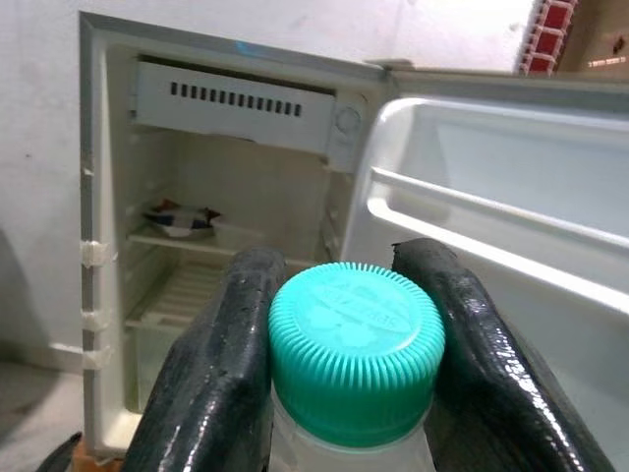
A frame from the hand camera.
The estimated width of the teal ribbed cap is 3 cm.
The camera is separated from the teal ribbed cap by 7 cm.
